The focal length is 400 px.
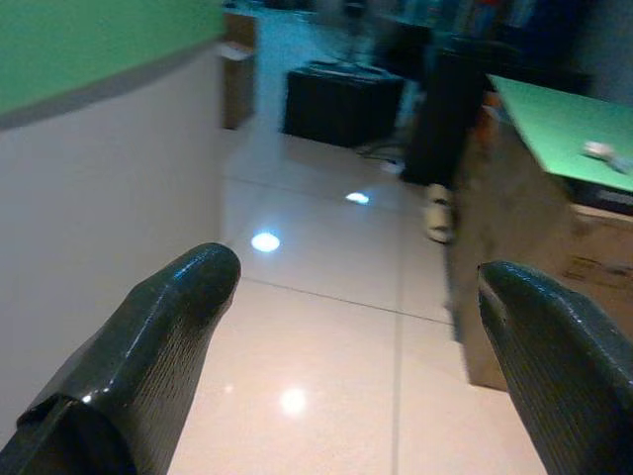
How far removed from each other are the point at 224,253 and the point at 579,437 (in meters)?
0.08

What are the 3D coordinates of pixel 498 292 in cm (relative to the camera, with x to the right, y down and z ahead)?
(4.2, 1.2, 9.4)

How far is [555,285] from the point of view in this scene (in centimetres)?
8.2

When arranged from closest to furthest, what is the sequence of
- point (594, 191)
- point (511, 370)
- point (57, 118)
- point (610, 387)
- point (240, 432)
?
1. point (610, 387)
2. point (511, 370)
3. point (57, 118)
4. point (594, 191)
5. point (240, 432)

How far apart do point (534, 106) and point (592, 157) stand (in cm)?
25.4

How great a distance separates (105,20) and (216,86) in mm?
389

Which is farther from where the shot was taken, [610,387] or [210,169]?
[210,169]

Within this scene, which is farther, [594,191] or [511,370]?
[594,191]

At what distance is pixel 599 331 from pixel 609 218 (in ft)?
2.35

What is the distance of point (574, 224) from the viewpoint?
656 mm

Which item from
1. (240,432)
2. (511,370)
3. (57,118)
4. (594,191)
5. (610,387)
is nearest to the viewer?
(610,387)

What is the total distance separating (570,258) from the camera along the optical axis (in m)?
0.69

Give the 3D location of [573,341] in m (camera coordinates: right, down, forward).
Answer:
(0.044, 0.018, 0.069)

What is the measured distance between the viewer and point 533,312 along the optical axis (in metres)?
0.08

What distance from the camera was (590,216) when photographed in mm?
646

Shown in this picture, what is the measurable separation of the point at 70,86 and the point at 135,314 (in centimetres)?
52.6

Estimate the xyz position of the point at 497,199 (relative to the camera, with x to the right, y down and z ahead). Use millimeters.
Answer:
(435, -101, 975)

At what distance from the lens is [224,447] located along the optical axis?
2.571 ft

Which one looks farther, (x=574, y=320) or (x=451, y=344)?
(x=451, y=344)

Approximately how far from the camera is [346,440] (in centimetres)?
81.9

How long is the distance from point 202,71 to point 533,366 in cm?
88.0

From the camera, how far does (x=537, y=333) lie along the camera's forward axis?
3.07 inches

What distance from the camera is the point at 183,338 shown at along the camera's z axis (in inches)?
2.89
